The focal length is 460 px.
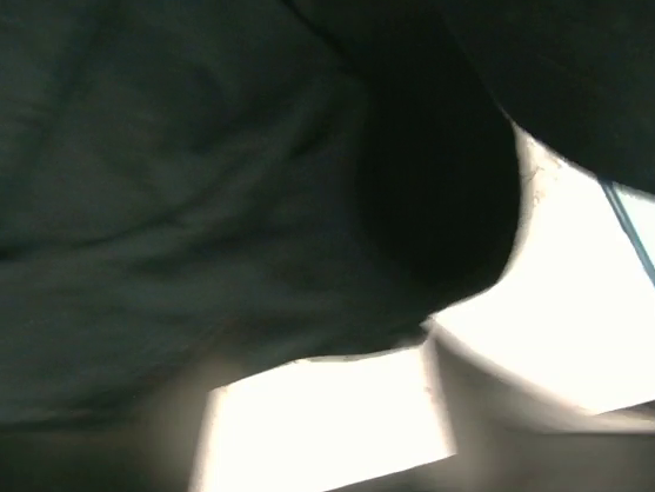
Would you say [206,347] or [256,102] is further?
[256,102]

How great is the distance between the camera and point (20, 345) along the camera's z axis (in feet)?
0.960

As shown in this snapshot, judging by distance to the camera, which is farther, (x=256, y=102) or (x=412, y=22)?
(x=256, y=102)

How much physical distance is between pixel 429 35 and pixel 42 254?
0.221 metres

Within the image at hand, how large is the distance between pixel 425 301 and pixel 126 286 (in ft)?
0.506

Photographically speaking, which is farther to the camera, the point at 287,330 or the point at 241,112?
the point at 287,330

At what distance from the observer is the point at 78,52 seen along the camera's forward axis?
18.7 centimetres

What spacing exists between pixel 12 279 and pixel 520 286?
27.1cm

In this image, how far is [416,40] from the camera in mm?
151

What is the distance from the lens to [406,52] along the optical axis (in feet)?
0.504

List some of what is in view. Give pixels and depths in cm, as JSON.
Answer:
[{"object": "black t-shirt", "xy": [169, 154], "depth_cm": 19.7}]

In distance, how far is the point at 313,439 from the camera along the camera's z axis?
26.3cm

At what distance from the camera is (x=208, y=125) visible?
0.615 ft

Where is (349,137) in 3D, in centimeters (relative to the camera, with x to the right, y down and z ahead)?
(0.8, -4.0, 17.1)

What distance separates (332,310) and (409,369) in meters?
0.052

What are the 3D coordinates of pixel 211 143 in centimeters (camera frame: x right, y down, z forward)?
(-4.8, -4.2, 19.0)

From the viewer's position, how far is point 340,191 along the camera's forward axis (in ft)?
0.595

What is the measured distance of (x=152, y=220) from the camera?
21.4 centimetres
